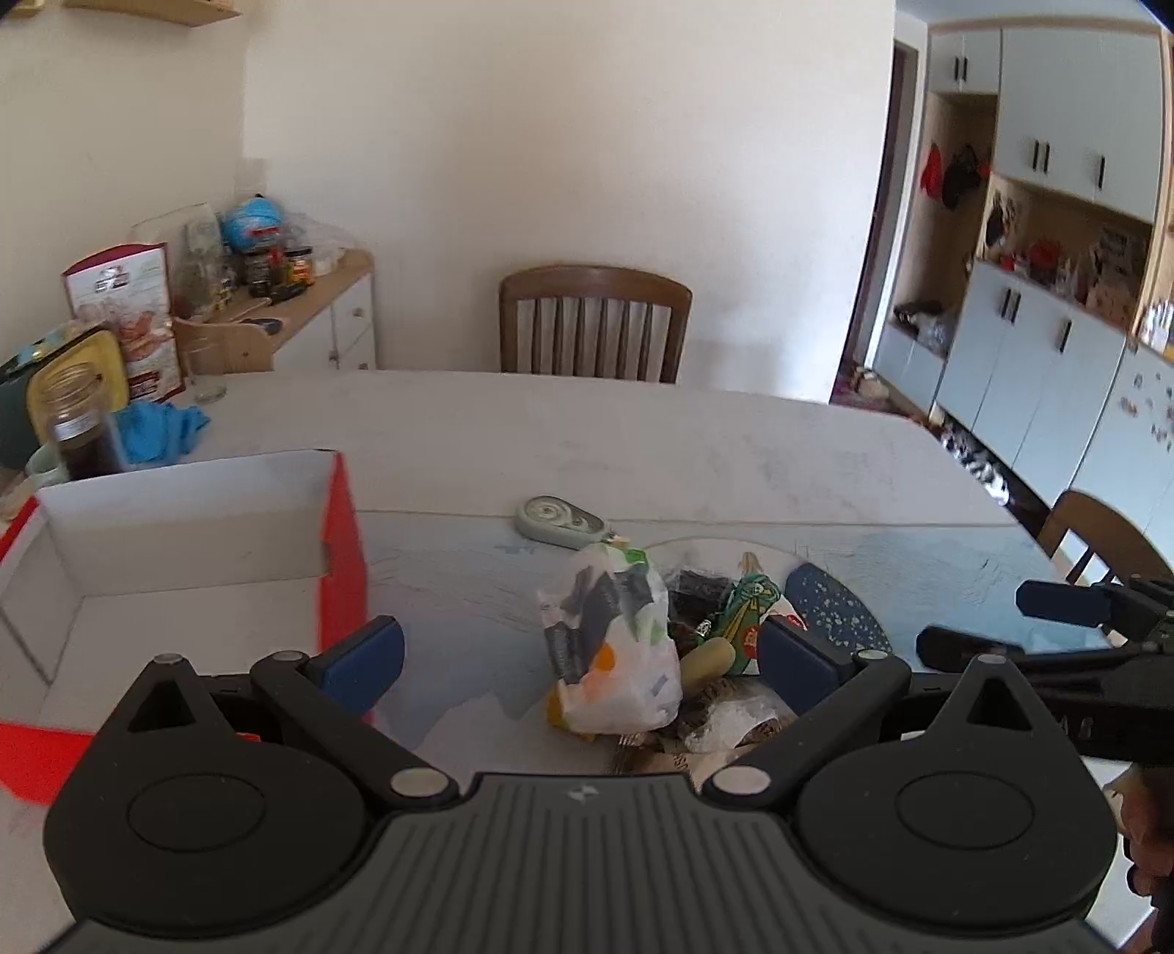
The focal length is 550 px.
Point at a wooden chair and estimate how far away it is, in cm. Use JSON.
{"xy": [594, 323], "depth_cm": 126.6}
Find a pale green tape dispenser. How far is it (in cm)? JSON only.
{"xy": [560, 519], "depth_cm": 44.4}
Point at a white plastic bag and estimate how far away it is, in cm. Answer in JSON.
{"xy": [616, 646], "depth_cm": 25.9}
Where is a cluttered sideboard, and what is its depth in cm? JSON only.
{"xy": [308, 309], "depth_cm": 86.6}
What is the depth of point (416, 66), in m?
0.921
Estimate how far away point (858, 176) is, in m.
1.120
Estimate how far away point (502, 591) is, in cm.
39.2
